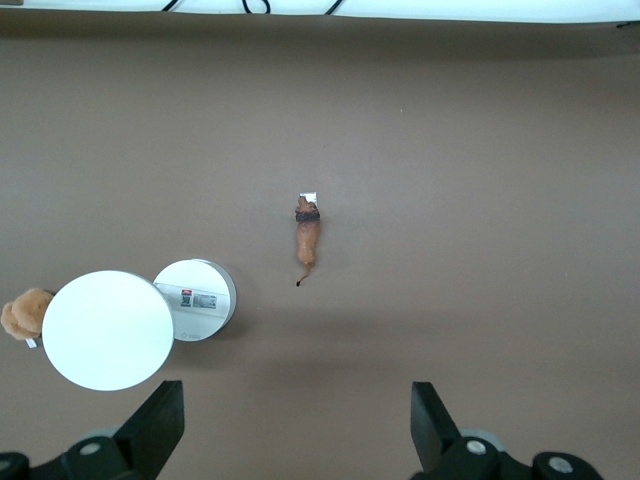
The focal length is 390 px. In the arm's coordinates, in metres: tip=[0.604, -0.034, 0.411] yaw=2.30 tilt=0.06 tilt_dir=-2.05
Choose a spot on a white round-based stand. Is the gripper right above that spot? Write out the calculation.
White round-based stand: at (198, 289)
Spot straight below the gripper: (323, 278)
Offset right in the picture ~ -0.178 m
Offset up in the picture ~ -0.010 m
Picture right, in the arm's axes = (cos(yaw), sin(yaw)) = (cos(2.30), sin(2.30)) = (-0.666, 0.746)
Picture up, in the arm's axes = (-sin(yaw), cos(yaw)) = (-0.746, -0.666)
Move = offset right * picture right + offset up * picture up = -0.178 * (-0.666, 0.746) + (-0.010) * (-0.746, -0.666) = (0.126, -0.126) m
Target = tip + move = (0.604, -0.034) + (0.126, -0.126) = (0.730, -0.160) m
Length of the move = sqrt(0.126**2 + (-0.126)**2) = 0.178 m
Lined up (within 0.02 m)? 0.178 >= 0.02, so no
